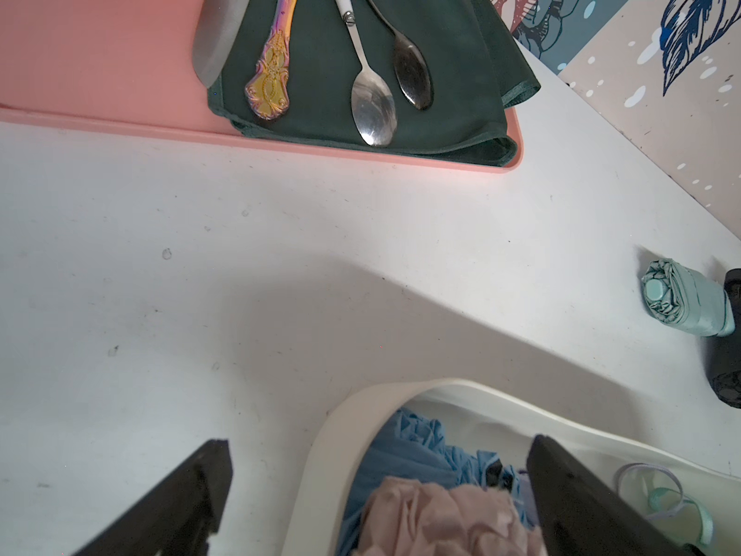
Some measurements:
**Project the fingertip-to-green cloth at x=685, y=299 vector onto the approach axis: how long is it? Measure in inches. Answer in JSON.**
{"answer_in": 8.6}

**Tell me if the pink tray at x=46, y=63 is further right than the fingers. Answer in JSON.**
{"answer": false}

**Identify whether the green cloth at x=685, y=299 is left or right of the gripper in the image. Answer in JSON.**
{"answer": "right"}

